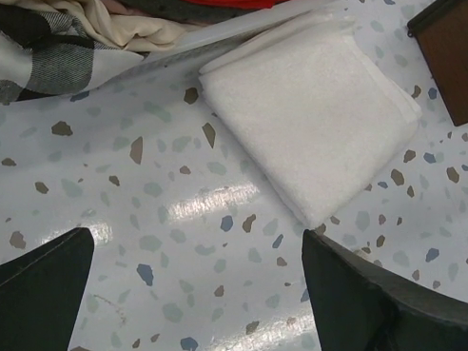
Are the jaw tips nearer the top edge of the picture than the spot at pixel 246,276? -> yes
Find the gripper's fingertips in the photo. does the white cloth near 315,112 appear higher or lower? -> higher
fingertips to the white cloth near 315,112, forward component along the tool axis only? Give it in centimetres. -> 21.0 centimetres
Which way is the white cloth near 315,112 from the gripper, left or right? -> right
